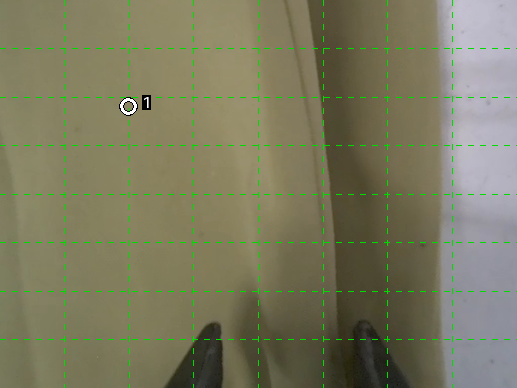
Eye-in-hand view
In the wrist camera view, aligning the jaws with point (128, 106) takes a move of 5.3 cm to the left and 4.4 cm up.
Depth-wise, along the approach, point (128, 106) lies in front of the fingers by 5.2 cm.
